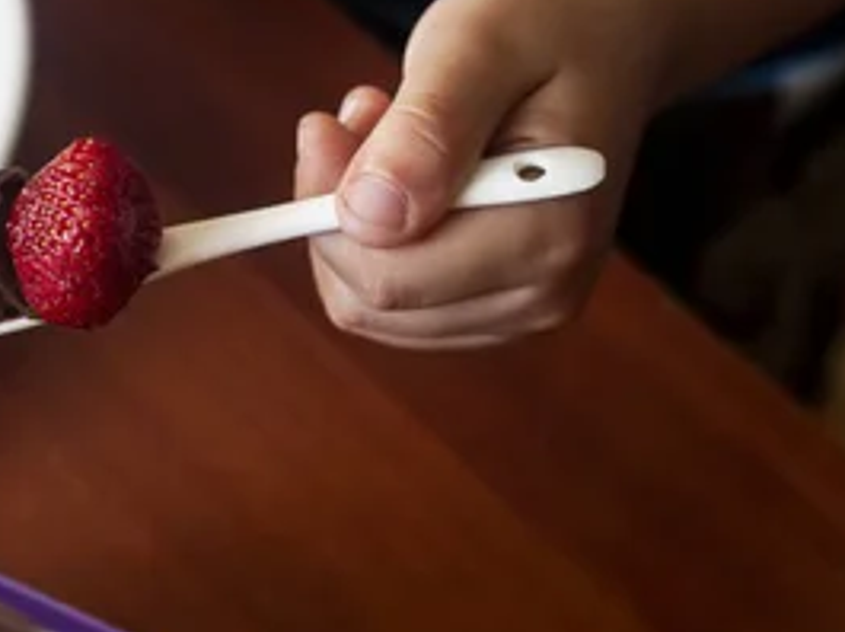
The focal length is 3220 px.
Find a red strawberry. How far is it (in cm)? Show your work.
Pixel: (84, 234)
Edges: (65, 323), (103, 142)
Size in the image = √((103 - 65)² + (323 - 142)²) = 185 px
True size ≈ 3.2 cm
Depth = focal length × true size / size in the image = 3220 × 3.2 / 185 = 55.7 cm
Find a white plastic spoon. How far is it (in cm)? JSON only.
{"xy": [323, 218], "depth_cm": 57.2}
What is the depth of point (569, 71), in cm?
62.8
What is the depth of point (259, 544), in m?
0.64
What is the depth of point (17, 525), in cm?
64.3
